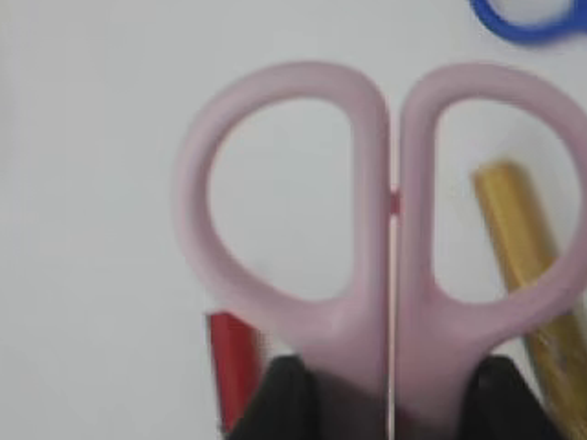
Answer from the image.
how far is it the point at (241,310) to the point at (244,365)
A) 27.3 centimeters
B) 8.0 centimeters
C) 14.7 centimeters
D) 50.7 centimeters
C)

Check which of the point at (241,310) and the point at (244,365) is farther from the camera.
A) the point at (244,365)
B) the point at (241,310)
A)

Report the depth value at the point at (235,0).
A) 27.3 centimeters
B) 93.3 centimeters
C) 50.5 centimeters
A)

Tell me which of the point at (17,363) and the point at (448,237) is more distant from the lens.
A) the point at (448,237)
B) the point at (17,363)
B)

I'm wondering how far the point at (17,363) is from the point at (235,0).
A) 22.5 centimeters
B) 14.0 centimeters
B)

Camera-wise, the point at (288,396) or the point at (103,332), which is closer?
A) the point at (288,396)
B) the point at (103,332)
A)

Tell me how far it is between the point at (288,396) and the point at (448,237).
A) 8.4 centimeters
B) 14.2 centimeters
B)

